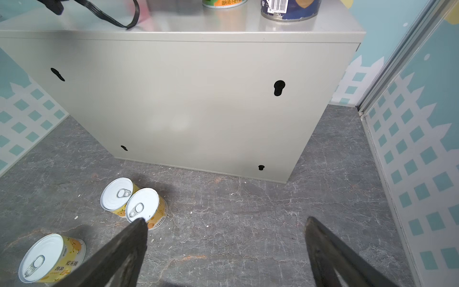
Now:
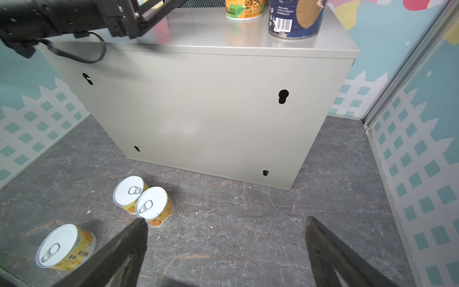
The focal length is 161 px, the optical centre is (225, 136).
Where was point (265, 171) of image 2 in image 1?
[260, 166]
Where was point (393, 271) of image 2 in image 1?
[390, 259]
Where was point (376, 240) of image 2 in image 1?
[373, 229]
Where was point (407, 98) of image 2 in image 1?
[403, 83]
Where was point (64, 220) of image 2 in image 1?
[49, 228]
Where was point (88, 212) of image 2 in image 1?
[76, 217]
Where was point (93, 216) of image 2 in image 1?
[81, 222]
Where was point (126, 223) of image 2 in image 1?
[117, 227]
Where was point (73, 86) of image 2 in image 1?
[43, 83]
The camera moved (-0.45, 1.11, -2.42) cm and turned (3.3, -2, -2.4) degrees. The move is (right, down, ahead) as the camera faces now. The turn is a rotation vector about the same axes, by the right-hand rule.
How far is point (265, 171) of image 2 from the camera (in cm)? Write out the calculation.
Match in image 1: (260, 166)
Lens distortion: small
Corrected for the turn = (260, 166) rotated by (-3.3, 2, 2.4) degrees = (265, 178)
Parallax in y = 178 - 171 = 7 px, too small to triangulate
Depth ≈ 40.6 cm
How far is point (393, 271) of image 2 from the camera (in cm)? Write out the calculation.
Match in image 1: (390, 259)
Lens distortion: small, but non-square pixels can throw off triangulation
Depth ≈ 32.7 cm
